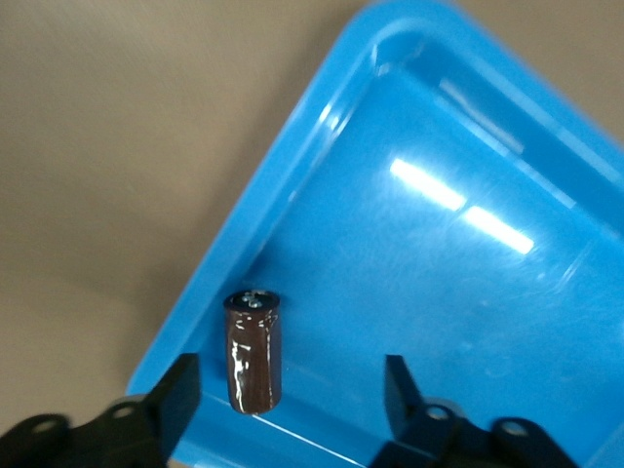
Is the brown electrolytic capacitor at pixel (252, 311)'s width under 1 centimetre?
nope

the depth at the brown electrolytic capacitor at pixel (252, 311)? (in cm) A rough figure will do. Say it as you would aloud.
seventeen centimetres

